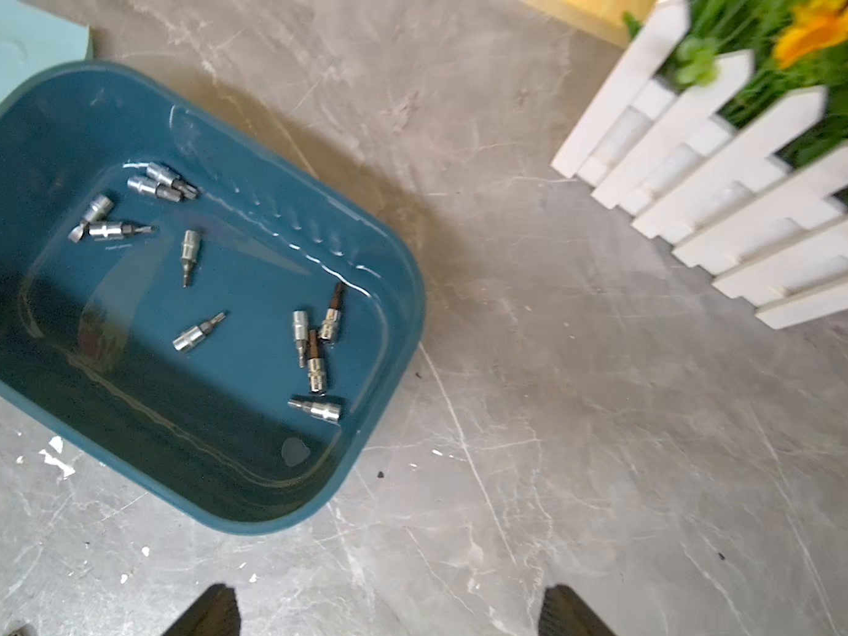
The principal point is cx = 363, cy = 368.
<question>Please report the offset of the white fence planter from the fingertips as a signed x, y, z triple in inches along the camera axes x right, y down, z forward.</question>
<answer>(8.9, -5.3, 6.2)</answer>
